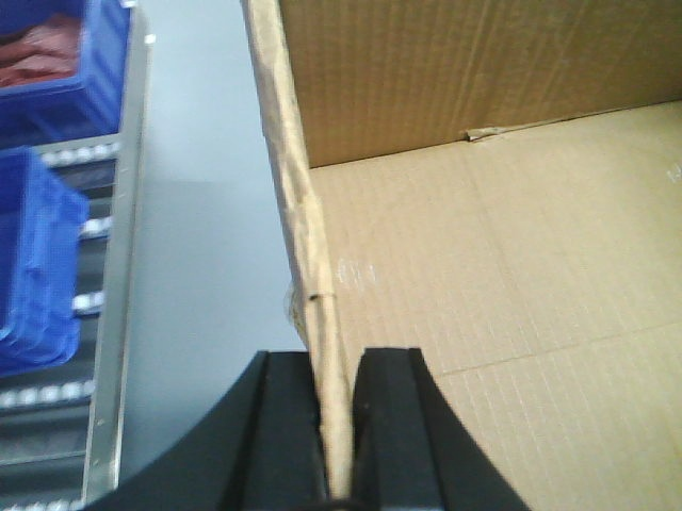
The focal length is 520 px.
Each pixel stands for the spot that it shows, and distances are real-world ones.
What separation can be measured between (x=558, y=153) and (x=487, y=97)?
69mm

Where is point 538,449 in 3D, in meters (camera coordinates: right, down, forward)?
(0.108, 0.111, 0.270)

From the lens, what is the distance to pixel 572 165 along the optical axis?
1.124ft

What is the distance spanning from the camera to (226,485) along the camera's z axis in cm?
7.0

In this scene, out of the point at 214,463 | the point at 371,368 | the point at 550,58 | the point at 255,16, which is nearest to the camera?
the point at 214,463

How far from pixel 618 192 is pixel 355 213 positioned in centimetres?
16.9

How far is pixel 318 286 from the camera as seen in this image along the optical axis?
0.362 feet

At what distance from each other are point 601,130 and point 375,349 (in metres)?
0.317

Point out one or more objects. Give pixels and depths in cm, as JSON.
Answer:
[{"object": "carton", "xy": [480, 320], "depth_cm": 30.0}]

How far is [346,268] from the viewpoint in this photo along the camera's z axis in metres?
0.321

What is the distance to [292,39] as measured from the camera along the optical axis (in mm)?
247

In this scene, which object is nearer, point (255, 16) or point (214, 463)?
point (214, 463)

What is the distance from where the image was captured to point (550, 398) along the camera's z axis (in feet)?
0.918

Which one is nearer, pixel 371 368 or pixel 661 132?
pixel 371 368

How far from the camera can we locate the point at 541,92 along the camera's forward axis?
12.77 inches

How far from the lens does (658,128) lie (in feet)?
1.197

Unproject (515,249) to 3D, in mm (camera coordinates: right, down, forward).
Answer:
(113, 10, 317)

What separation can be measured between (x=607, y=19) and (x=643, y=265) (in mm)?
144
